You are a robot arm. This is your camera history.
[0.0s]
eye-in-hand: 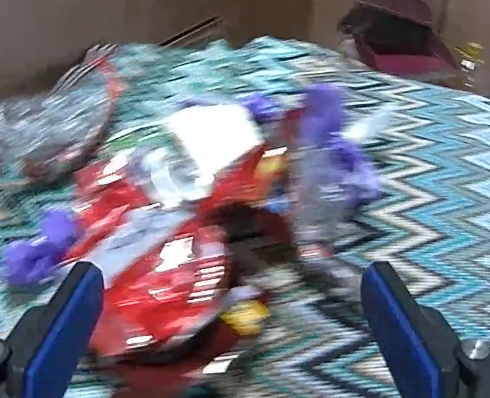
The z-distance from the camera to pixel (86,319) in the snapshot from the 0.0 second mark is 10.2 cm.
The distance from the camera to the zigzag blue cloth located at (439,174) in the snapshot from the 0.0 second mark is 34.2 cm.
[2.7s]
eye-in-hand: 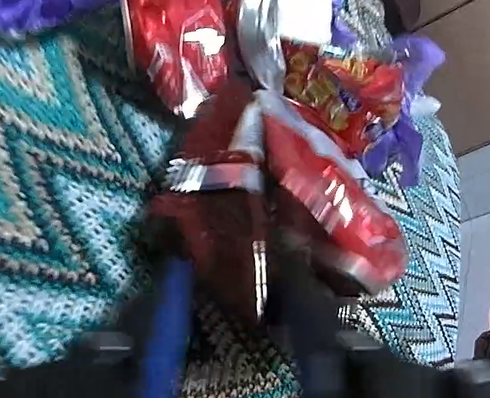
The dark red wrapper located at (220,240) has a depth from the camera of 11.9 cm.
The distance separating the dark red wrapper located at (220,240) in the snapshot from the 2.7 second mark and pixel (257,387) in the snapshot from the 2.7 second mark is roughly 7.8 cm.
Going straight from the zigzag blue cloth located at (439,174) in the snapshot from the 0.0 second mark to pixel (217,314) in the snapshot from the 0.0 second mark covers 24.9 cm.
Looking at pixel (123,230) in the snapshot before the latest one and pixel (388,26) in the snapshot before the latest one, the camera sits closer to pixel (123,230) in the snapshot before the latest one.
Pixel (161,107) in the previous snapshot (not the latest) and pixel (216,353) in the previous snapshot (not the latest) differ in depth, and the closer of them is pixel (216,353) in the previous snapshot (not the latest).
